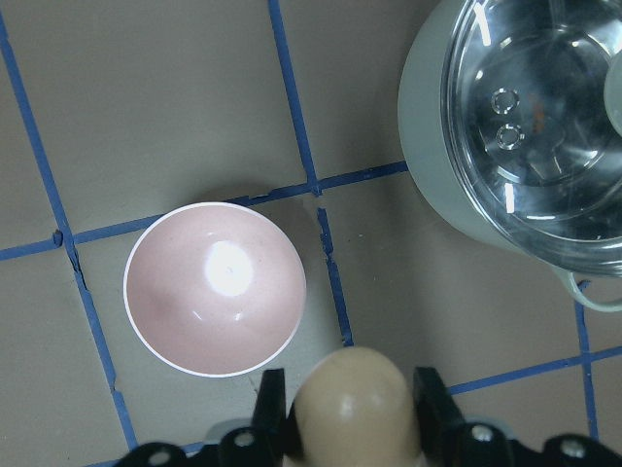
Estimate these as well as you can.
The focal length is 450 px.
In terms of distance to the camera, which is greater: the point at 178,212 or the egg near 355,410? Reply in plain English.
It's the point at 178,212.
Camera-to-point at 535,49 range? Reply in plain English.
Approximately 37.0 cm.
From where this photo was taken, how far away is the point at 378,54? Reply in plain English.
Close to 40.8 cm.
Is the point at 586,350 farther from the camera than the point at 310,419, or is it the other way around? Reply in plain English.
The point at 586,350 is further.
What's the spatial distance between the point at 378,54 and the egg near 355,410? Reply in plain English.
It's about 35.0 cm.
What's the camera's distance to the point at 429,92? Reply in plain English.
The depth is 31.3 cm.
